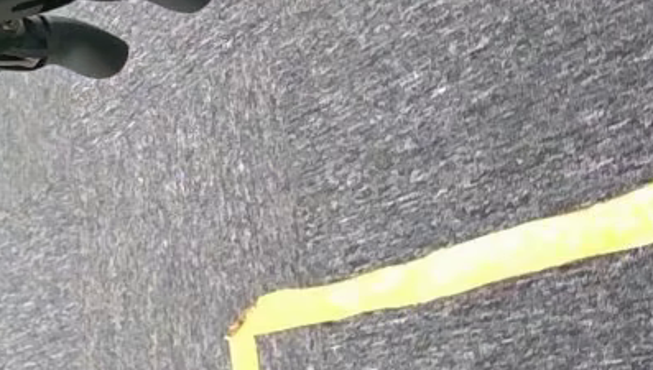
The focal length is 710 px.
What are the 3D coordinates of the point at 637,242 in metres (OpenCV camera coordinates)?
(0.173, 0.032, 0.449)

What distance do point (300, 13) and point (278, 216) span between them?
0.587ft

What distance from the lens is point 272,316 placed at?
593 mm

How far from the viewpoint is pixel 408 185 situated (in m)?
0.539

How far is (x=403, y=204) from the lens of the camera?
1.769 ft

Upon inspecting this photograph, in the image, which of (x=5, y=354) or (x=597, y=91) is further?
(x=5, y=354)

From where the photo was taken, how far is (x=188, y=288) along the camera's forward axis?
657 mm

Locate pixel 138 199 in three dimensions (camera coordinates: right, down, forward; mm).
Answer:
(-194, 16, 717)

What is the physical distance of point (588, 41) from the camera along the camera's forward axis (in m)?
0.480

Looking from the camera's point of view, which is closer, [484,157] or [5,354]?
[484,157]

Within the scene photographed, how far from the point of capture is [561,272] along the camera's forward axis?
0.470 m

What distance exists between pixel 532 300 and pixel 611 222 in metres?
0.066

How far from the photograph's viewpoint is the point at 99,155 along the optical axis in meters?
0.771

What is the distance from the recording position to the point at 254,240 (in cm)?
61.9

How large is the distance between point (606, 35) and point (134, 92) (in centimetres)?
46.9

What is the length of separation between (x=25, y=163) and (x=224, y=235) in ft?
1.232

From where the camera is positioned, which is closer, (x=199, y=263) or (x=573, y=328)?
(x=573, y=328)

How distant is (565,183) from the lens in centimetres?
47.6

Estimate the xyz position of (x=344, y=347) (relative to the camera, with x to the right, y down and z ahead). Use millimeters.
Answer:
(10, 120, 550)

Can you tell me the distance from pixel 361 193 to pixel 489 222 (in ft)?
0.336

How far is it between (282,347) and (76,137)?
1.268 ft
